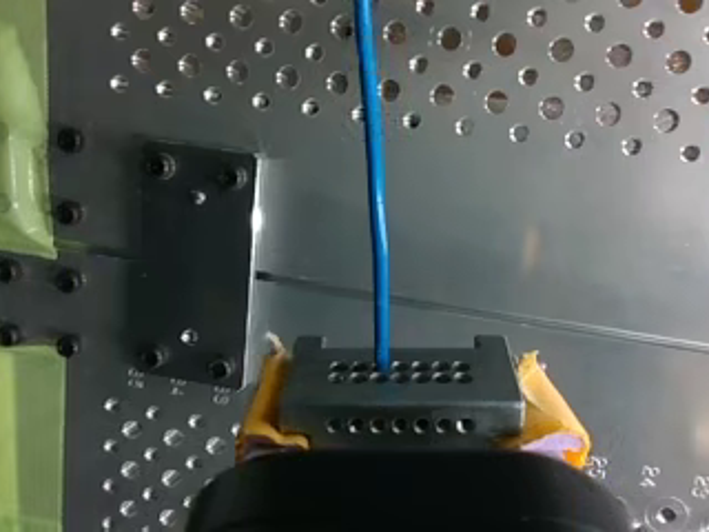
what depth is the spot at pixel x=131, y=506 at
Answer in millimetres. 314 mm
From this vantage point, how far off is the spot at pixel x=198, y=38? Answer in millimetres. 266 mm
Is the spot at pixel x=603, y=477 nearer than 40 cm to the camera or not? yes
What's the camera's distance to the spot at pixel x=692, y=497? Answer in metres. 0.254 m
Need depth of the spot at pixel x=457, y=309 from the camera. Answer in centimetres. 26.2 cm
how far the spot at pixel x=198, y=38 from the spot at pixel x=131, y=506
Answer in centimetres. 21.0 cm
